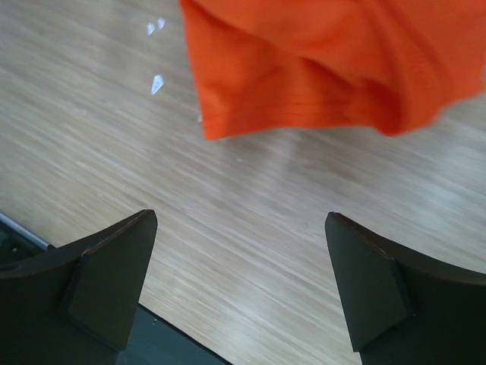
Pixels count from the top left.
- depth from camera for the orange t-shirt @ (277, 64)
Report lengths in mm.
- 198 millimetres
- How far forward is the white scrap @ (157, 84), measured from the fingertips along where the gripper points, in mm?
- 132 millimetres
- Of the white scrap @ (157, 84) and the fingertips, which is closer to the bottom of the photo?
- the fingertips
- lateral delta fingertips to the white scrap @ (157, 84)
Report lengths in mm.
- left: 68 millimetres
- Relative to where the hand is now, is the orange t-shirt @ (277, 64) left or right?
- right
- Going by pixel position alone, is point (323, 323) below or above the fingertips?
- below
